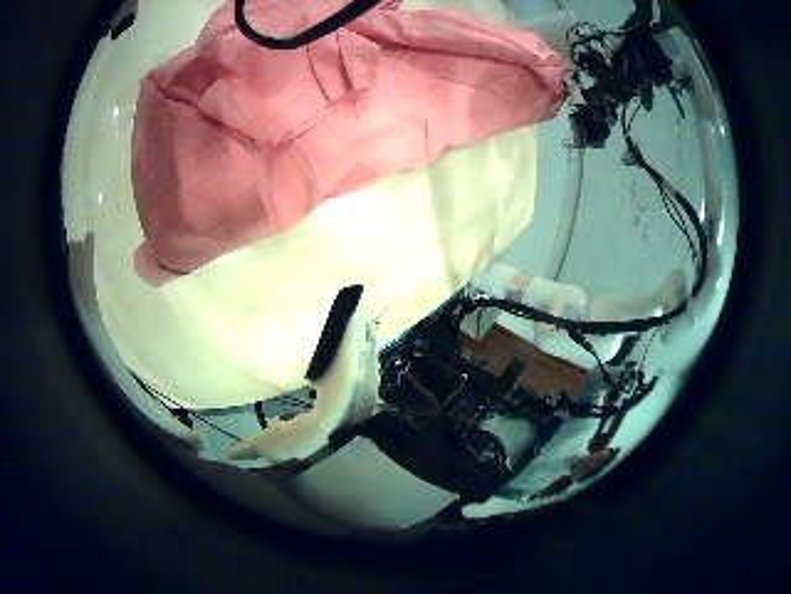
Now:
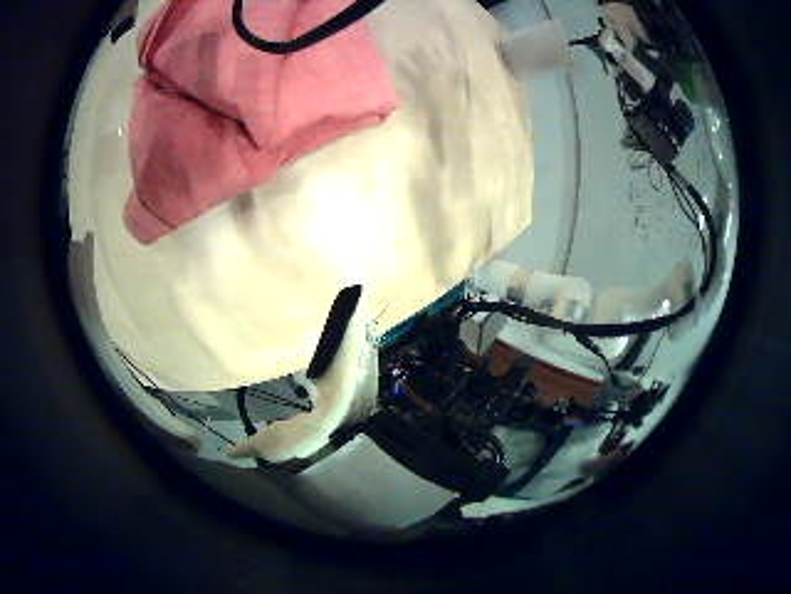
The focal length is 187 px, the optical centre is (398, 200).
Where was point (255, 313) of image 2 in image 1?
[267, 340]
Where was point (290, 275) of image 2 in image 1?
[296, 307]
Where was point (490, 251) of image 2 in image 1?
[492, 252]
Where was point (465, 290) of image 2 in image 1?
[465, 291]
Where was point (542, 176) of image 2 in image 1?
[546, 167]
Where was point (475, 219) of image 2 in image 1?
[479, 225]
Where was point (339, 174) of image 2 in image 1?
[337, 206]
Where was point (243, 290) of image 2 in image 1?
[253, 324]
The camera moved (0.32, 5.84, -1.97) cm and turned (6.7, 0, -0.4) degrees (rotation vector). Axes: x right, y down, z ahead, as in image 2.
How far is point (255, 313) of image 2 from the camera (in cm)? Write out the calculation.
Same point in image 1: (267, 340)
Lens distortion: too large to triangulate
Estimated depth ≈ 16.1 cm
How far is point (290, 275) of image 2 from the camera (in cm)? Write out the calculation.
Same point in image 1: (296, 307)
Lens distortion: too large to triangulate
Estimated depth ≈ 18.6 cm
